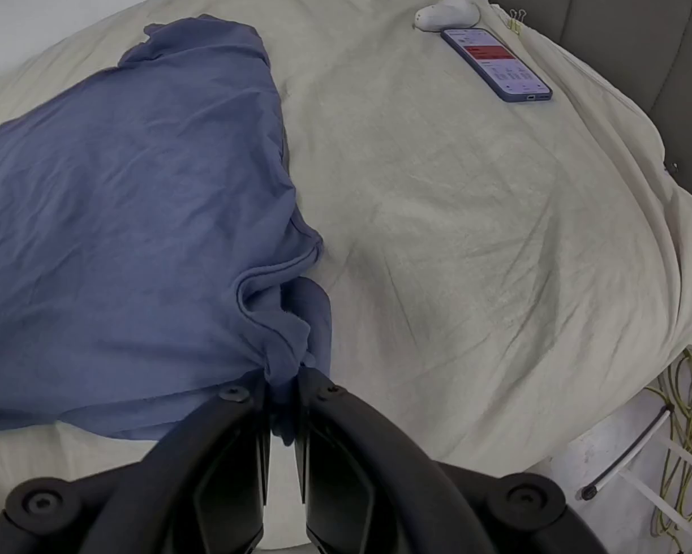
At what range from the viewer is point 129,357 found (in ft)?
0.54

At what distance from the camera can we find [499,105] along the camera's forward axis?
28.1cm

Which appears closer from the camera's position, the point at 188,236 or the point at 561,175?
the point at 188,236

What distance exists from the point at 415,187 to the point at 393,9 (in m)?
0.37

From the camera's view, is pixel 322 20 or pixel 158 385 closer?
pixel 158 385

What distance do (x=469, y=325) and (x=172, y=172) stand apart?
0.818 ft

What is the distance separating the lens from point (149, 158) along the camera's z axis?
23.4 cm

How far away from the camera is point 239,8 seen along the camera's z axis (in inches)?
16.17

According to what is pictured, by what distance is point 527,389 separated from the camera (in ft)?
0.58

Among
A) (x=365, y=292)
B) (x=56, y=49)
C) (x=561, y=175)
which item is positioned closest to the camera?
(x=365, y=292)

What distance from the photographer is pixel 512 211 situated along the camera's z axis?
0.23 metres

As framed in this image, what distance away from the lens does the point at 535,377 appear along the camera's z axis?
0.18m

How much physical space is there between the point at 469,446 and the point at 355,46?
40.9 cm

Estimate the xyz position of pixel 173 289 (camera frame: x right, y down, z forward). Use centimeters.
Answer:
(-10.9, 1.0, 18.4)

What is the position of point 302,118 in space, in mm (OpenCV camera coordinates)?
(-36, -142, 264)

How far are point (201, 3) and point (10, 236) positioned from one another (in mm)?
605

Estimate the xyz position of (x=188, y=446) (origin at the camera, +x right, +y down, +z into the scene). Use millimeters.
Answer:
(-34, 41, 62)

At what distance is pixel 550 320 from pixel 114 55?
0.70 meters

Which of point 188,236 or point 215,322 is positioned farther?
point 188,236

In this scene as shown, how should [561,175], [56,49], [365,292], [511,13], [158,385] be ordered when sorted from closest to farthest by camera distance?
1. [158,385]
2. [365,292]
3. [561,175]
4. [511,13]
5. [56,49]

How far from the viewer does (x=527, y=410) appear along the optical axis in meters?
0.17

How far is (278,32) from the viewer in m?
0.35

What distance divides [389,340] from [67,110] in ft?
1.60
